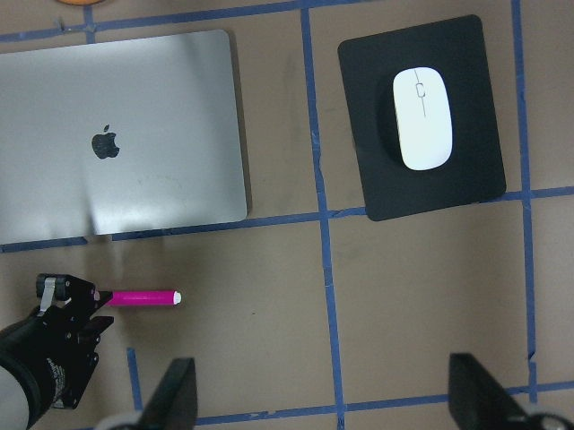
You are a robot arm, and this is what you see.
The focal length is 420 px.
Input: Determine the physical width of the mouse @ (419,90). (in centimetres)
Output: 6 centimetres, roughly.
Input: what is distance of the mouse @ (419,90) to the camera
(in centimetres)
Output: It's about 46 centimetres away.
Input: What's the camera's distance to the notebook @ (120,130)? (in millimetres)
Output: Depth: 479 millimetres.
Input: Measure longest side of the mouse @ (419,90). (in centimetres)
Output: Roughly 11 centimetres at its longest.
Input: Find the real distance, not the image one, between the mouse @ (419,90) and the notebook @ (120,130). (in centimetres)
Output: I'd say 34 centimetres.
